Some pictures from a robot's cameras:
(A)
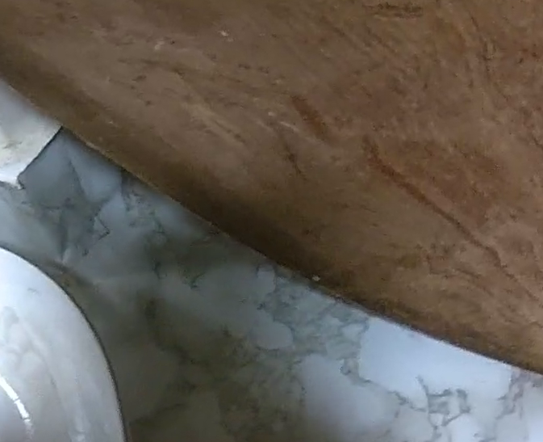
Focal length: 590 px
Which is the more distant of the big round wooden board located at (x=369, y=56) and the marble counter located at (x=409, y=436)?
marble counter

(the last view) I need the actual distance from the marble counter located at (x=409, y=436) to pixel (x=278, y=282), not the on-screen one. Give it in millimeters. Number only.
69

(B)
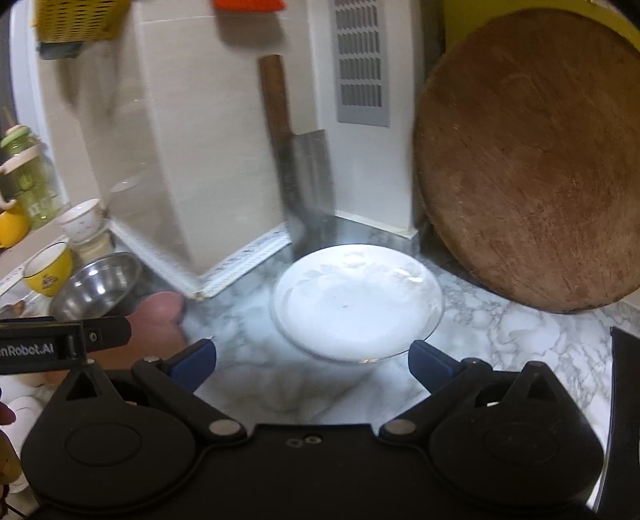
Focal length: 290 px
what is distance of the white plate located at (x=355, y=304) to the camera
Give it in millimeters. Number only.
377

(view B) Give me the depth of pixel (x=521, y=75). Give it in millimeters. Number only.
189

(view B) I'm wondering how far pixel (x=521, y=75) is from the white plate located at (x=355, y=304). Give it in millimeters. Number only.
334

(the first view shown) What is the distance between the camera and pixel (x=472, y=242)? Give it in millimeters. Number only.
140

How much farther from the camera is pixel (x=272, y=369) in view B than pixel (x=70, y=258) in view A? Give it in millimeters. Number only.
96

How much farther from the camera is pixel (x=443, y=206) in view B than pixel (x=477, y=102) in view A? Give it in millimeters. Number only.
227

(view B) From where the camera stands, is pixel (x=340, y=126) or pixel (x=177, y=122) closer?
pixel (x=177, y=122)

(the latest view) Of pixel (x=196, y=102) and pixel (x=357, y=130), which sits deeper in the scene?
pixel (x=357, y=130)

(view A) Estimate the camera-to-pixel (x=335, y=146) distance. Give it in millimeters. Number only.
129

